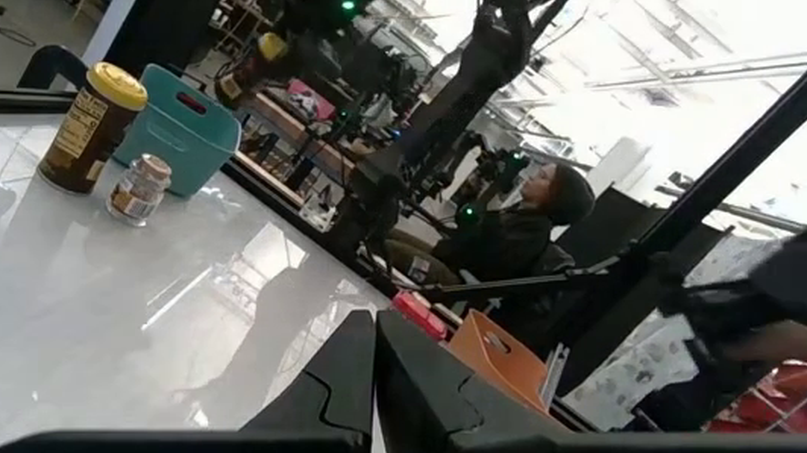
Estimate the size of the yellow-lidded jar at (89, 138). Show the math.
Physical size ~ 11.4 cm
Endpoints: (64, 188), (125, 72)
Size in pixels = sqrt((125 - 64)**2 + (188 - 72)**2) = 131 px
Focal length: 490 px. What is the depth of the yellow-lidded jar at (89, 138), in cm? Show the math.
Depth = focal length * physical size / size in pixels = 490 * 11.4 / 131 = 42.6 cm
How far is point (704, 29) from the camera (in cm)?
347.6
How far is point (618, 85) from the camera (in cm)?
398.8
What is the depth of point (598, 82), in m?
4.04
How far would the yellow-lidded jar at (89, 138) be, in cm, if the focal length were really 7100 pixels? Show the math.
Depth = focal length * physical size / size in pixels = 7100 * 11.4 / 131 = 617.9 cm
